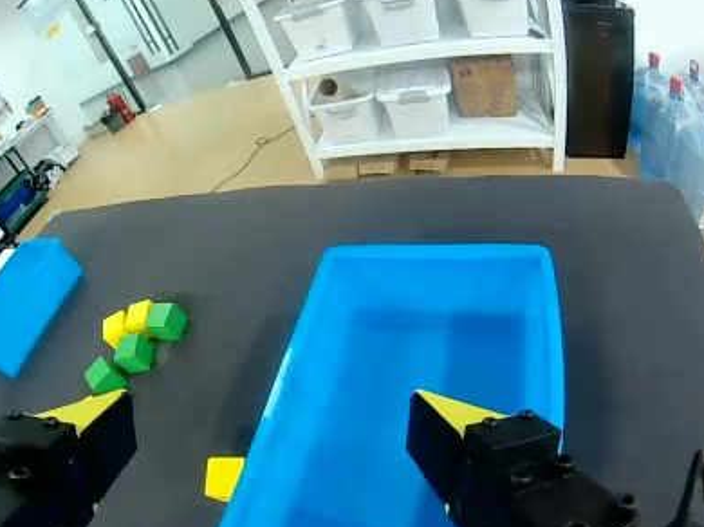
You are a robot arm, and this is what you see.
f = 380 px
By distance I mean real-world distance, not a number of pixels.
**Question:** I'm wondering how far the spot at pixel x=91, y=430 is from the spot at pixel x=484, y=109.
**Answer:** ~1.71 meters

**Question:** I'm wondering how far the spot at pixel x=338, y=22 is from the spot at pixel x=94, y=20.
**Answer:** ~3.60 meters

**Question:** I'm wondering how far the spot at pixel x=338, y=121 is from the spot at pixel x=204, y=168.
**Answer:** ~1.10 meters

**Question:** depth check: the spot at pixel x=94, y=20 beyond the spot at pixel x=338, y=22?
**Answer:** yep

